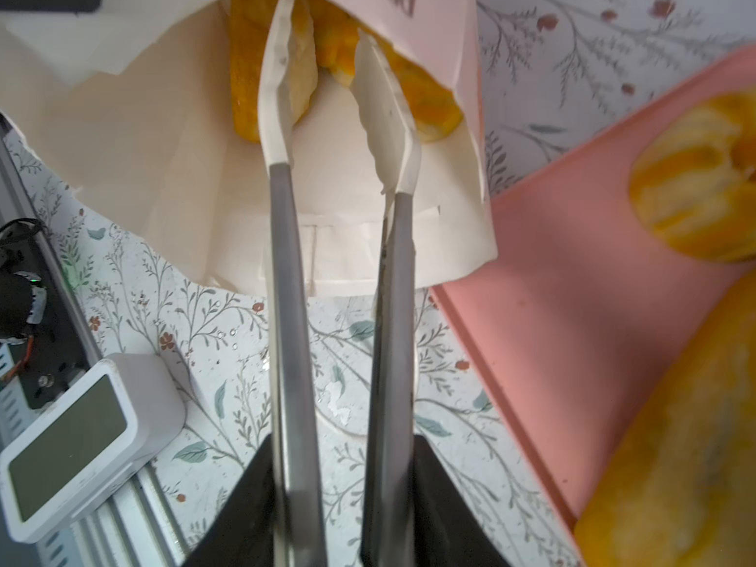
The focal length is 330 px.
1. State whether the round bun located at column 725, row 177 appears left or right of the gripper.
Right
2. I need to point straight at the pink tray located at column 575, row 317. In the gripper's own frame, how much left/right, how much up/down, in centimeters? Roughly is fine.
15cm right / 4cm down
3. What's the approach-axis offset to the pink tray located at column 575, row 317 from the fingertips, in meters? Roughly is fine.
0.11m
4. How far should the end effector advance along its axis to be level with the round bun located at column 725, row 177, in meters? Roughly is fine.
0.11m
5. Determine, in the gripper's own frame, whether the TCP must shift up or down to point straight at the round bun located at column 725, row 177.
Up
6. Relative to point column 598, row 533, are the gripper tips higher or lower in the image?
Higher
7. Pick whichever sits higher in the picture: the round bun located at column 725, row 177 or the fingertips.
The round bun located at column 725, row 177
